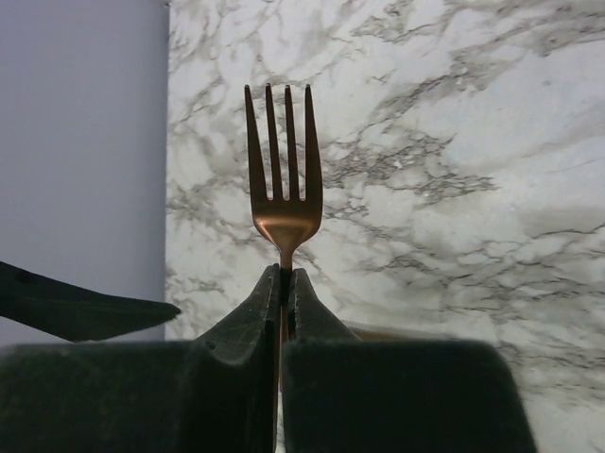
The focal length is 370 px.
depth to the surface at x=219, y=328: 86 mm
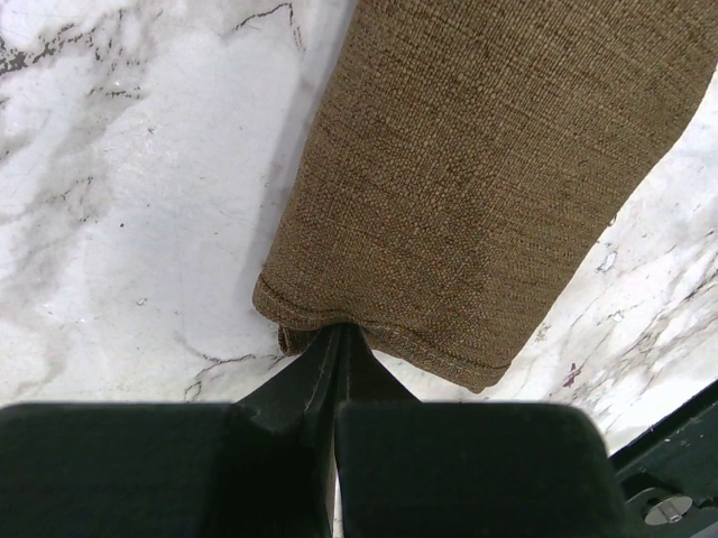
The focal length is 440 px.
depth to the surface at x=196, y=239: 128 mm
